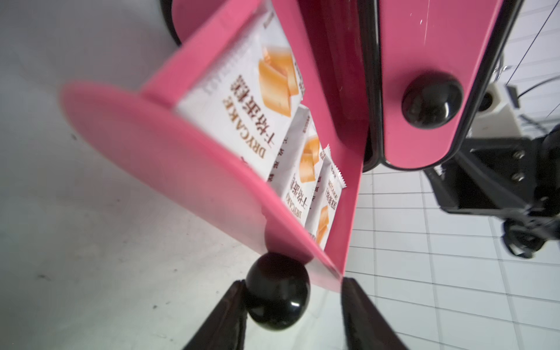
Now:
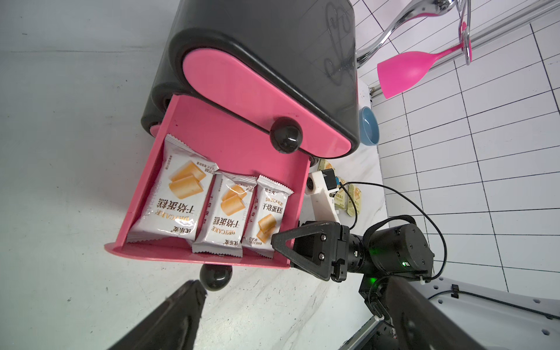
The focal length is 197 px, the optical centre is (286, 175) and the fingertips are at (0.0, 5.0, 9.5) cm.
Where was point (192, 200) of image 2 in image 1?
[275, 122]
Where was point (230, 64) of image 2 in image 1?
out of view
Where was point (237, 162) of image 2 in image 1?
[312, 111]
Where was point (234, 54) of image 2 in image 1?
out of view
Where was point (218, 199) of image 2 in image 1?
[300, 145]
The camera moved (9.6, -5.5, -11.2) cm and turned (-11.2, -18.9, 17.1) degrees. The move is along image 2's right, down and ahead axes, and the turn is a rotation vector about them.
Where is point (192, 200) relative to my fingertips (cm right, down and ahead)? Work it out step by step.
Same point in image 1: (275, 122)
Lens distortion: small
Without the rotation = (275, 122) rotated by (11.2, 18.9, -17.1) degrees = (319, 72)
Shift in y = 72 - 200 = -128 px
Pixels from centre = 72 - 175 = -103 px
Depth = (focal length × move down - pixels from centre × move ahead) / shift = (197 × (-5.5) - (-103) × (-11.2)) / (-128) = (-1083.5 - 1153.6) / (-128) = -2237.1 / (-128) = 17.5 cm
Right of the camera = (x - centre x) × depth / focal length = (192 - 286) × 17.5 / 197 = -8.4 cm
Down from the camera = (y - centre y) × depth / focal length = (200 - 175) × 17.5 / 197 = 2.2 cm
Offset = (right, down, depth) - fingertips = (-8.4, 2.2, 17.5) - (0.0, 5.0, 9.5) = (-8.4, -2.8, 8.0) cm
Between the fingers? no
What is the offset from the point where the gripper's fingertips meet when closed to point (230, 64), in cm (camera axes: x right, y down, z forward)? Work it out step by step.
Same point in image 1: out of view, so can't triangulate
Depth ≈ 13.2 cm
Right of the camera ≈ -3.8 cm
Down from the camera ≈ -7.0 cm
Offset = (right, down, depth) - fingertips = (-3.8, -7.0, 13.2) - (0.0, 5.0, 9.5) = (-3.8, -12.0, 3.7) cm
Between the fingers? no
